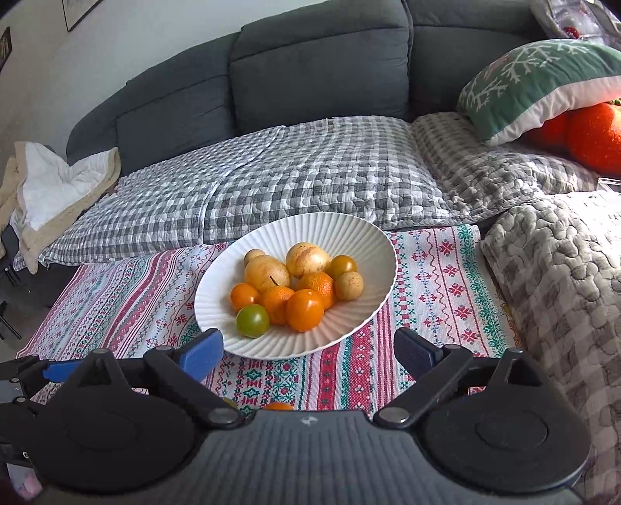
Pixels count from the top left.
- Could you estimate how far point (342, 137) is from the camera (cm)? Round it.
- about 59 centimetres
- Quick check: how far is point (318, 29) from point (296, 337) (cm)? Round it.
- about 84 centimetres
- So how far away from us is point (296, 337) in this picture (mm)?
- about 242 millimetres
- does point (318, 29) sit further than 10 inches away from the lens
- yes
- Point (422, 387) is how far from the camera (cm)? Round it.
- about 7 centimetres
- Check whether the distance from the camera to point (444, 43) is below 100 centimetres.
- yes
